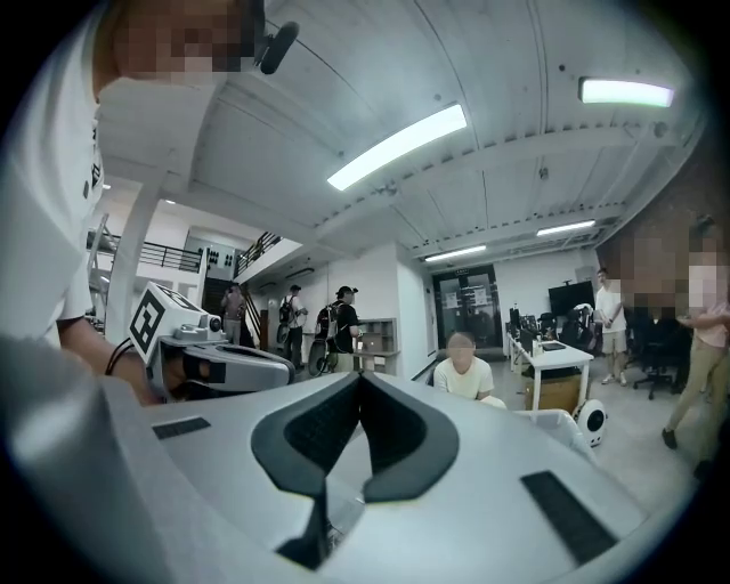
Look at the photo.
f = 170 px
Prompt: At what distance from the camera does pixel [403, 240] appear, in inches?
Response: Pixel [403, 240] sits about 124.1 inches away.

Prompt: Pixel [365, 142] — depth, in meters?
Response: Its depth is about 1.232 meters.

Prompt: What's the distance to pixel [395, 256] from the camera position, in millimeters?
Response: Depth: 3030 millimeters.

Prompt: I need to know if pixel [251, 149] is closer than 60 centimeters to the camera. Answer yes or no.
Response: No.

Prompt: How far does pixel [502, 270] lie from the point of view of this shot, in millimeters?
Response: That's 3603 millimeters.

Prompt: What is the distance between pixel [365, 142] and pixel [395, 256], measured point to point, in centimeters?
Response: Straight line: 200.3 centimeters.

